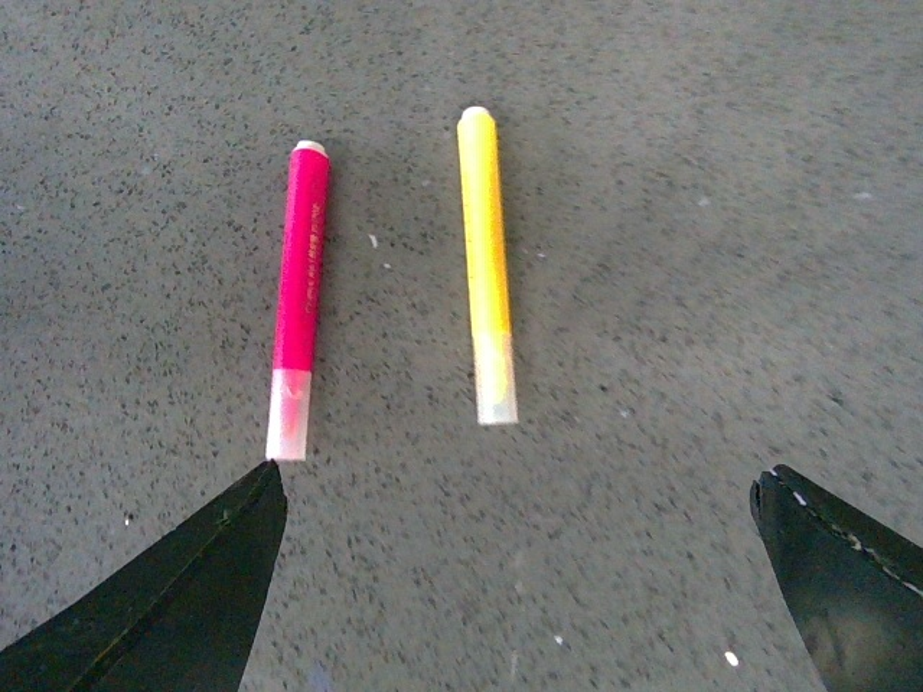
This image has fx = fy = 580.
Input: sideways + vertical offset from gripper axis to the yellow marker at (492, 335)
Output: 0.3 cm right, 3.5 cm down
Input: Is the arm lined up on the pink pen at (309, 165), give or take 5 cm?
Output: no
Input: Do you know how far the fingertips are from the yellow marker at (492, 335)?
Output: approx. 12.4 cm
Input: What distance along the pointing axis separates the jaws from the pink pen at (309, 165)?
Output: approx. 16.6 cm
